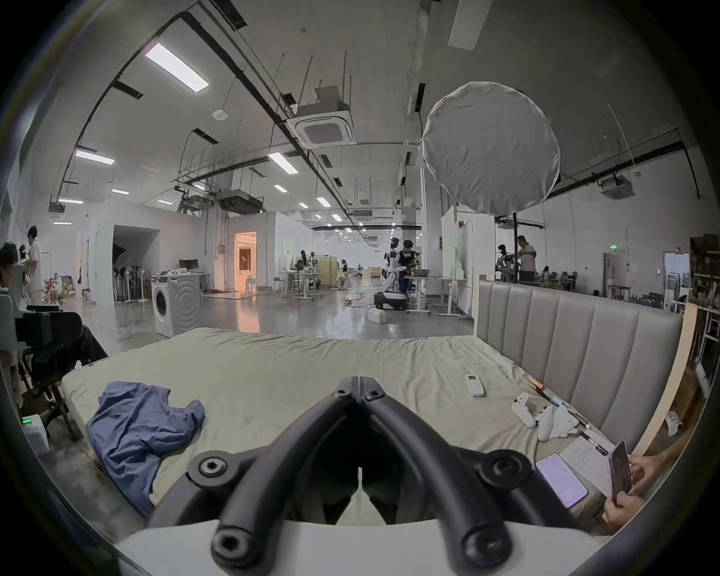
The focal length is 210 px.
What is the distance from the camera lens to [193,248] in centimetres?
609.5

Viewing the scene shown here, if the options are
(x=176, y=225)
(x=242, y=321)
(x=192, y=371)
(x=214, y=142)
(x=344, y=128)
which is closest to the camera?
(x=192, y=371)

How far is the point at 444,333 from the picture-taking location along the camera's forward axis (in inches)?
109.66

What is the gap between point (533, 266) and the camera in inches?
131.92

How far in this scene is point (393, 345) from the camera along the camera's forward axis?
1.114m

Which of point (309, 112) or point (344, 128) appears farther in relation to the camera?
point (344, 128)

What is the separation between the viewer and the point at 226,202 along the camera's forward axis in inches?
237.59

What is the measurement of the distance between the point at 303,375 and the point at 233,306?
4.899 metres

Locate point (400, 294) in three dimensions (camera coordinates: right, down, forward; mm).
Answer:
(858, 125, 4454)

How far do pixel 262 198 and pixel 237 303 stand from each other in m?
4.315

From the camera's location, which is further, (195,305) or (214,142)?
(214,142)

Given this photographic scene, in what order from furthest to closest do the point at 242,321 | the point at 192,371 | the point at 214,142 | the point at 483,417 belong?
the point at 214,142 > the point at 242,321 > the point at 192,371 > the point at 483,417

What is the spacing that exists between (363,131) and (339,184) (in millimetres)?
2556

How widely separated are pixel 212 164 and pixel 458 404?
9.200 metres

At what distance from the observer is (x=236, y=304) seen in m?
4.992

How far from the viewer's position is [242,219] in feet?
22.717

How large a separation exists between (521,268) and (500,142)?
12.353ft

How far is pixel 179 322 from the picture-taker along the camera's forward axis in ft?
6.961

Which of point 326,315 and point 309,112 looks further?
point 326,315

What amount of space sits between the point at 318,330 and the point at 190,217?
274.38 inches

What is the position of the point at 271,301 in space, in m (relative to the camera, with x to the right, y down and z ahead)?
(-2.409, 0.365, 5.471)

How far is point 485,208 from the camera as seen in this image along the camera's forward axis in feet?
3.821

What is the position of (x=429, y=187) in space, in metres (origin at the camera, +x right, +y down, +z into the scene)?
(2.060, -2.970, 5.629)
